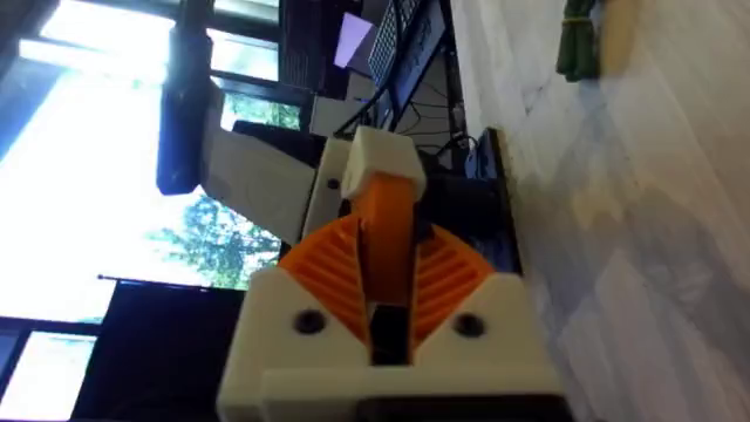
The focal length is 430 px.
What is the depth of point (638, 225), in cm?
27.0
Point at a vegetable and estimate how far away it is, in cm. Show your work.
Pixel: (578, 42)
Edge pixels: (560, 41), (598, 41)
Apparent size = 598 - 560 = 38 px
Physical size ~ 3.1 cm
Depth = focal length * physical size / apparent size = 430 * 3.1 / 38 = 35.1 cm
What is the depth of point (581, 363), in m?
0.301
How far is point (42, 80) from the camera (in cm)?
293.6
